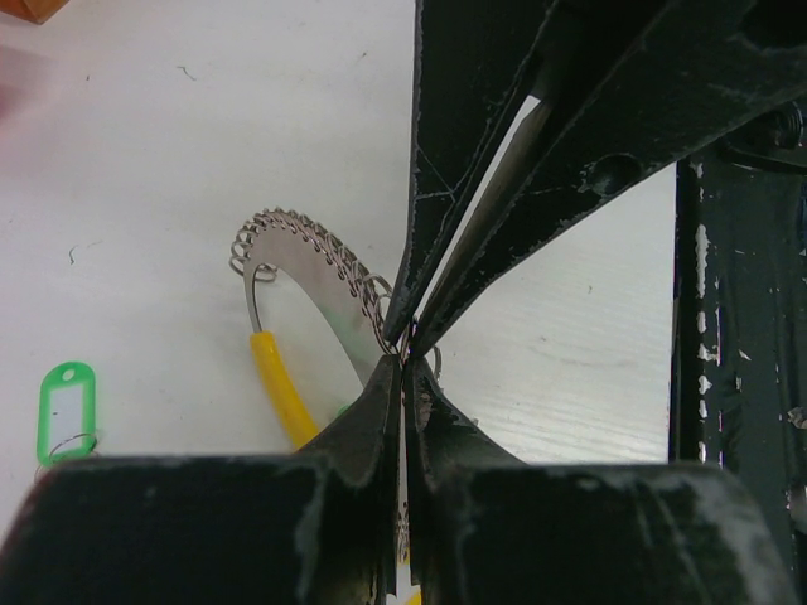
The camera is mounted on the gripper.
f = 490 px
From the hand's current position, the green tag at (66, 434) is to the left.
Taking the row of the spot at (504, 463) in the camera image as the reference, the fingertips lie above it.
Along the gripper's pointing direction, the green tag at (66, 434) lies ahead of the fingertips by 0.011 m.
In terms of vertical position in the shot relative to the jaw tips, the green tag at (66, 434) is further down.
